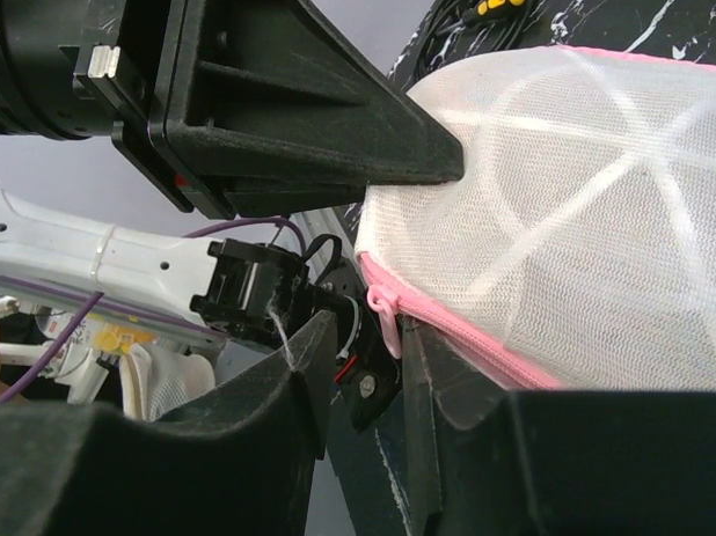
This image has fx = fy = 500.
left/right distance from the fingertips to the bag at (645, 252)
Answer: 6.9cm right.
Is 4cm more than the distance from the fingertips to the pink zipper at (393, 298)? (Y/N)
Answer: Y.
